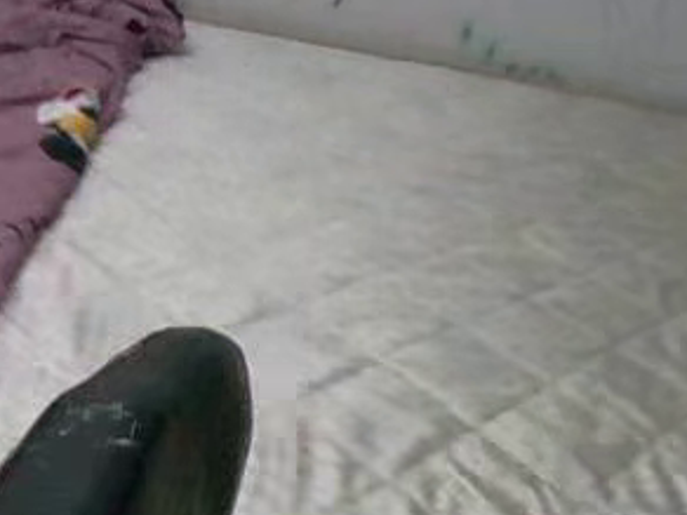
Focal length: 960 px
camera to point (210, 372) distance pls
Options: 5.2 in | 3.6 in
3.6 in
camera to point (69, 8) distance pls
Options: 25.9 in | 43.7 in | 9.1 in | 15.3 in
43.7 in
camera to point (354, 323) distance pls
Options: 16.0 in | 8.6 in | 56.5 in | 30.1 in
30.1 in
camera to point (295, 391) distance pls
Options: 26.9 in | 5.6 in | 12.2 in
26.9 in
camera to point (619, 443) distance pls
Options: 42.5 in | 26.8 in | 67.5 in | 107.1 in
26.8 in
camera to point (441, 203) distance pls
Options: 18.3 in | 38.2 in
38.2 in
